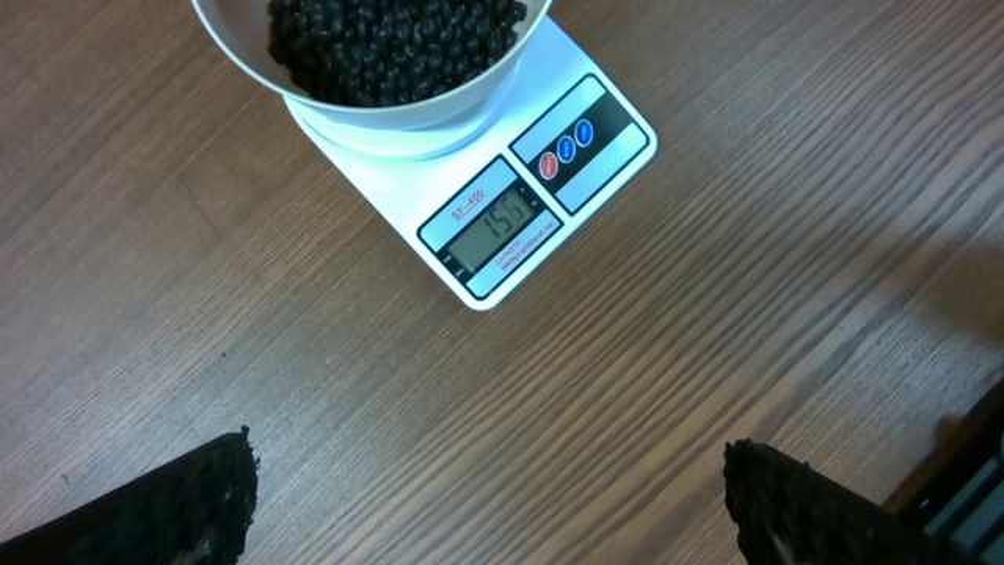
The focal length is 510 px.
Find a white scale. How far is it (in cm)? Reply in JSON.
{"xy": [487, 185], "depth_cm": 29.2}
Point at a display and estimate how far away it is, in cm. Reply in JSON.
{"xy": [507, 217], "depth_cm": 29.4}
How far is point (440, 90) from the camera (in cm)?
25.7
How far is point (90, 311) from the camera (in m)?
0.304
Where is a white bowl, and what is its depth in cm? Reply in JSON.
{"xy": [242, 30], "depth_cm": 24.2}
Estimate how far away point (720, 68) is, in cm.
32.3
